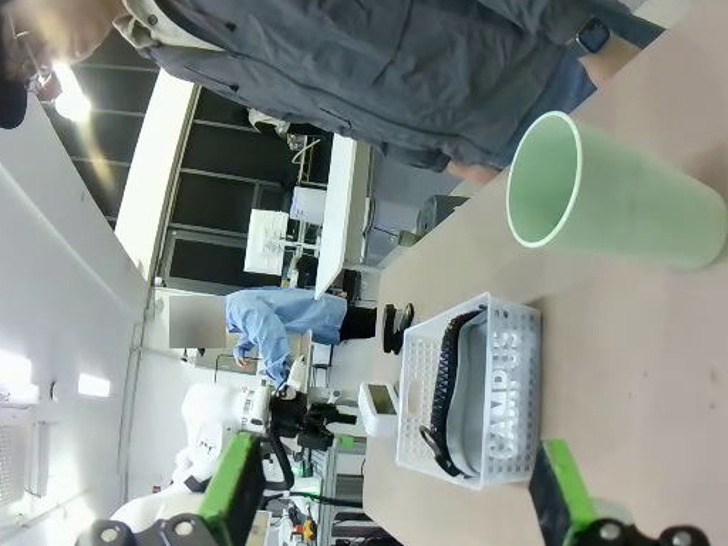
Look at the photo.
Give me the range from the camera to the spot at (152, 202). Reply in plain English.
Answer:
Measured from the camera, the spot at (152, 202) is 197.6 inches away.
Now determine: the basket at pixel (508, 366) or the cup at pixel (614, 194), which is farther from the camera? Reply in plain English.
Answer:
Of the basket at pixel (508, 366) and the cup at pixel (614, 194), the camera is farther from the basket.
Quick one: depth of the spot at (612, 53)? Reply in plain English.
Answer:
From the viewpoint of this photo, the spot at (612, 53) is 20.4 inches away.
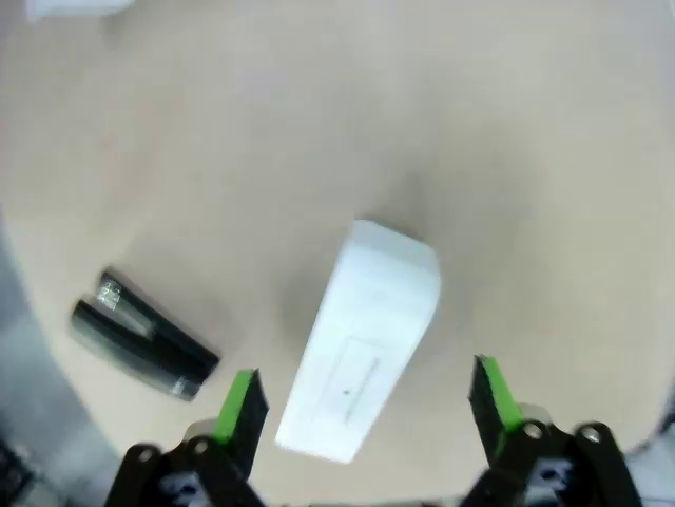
Give me the range from the camera to the white box at pixel (369, 329). Reply in plain English.
Answer:
Measured from the camera, the white box at pixel (369, 329) is 6.7 inches away.
Now determine: the spot at (286, 326) or the spot at (218, 116), which is farther from the camera? Reply in plain English.
Answer:
Of the spot at (286, 326) and the spot at (218, 116), the camera is farther from the spot at (286, 326).
Quick one: depth of the spot at (546, 368)? Reply in plain English.
Answer:
From the viewpoint of this photo, the spot at (546, 368) is 9.7 inches away.
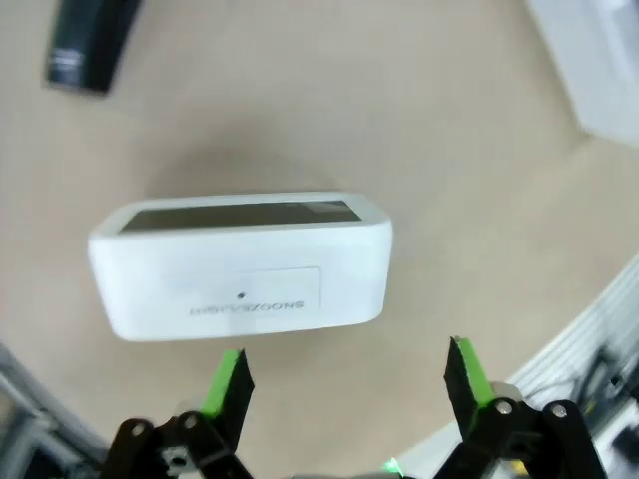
Give me the range from the camera to the box at pixel (241, 263). Reply in plain English.
Answer:
Measured from the camera, the box at pixel (241, 263) is 5.4 inches away.
Now determine: the spot at (562, 79) or the spot at (571, 253), which is farther from the camera? Reply in plain English.
Answer:
Of the spot at (562, 79) and the spot at (571, 253), the camera is farther from the spot at (571, 253).
Quick one: depth of the spot at (61, 163)? Reply in plain English.
Answer:
From the viewpoint of this photo, the spot at (61, 163) is 6.6 inches away.
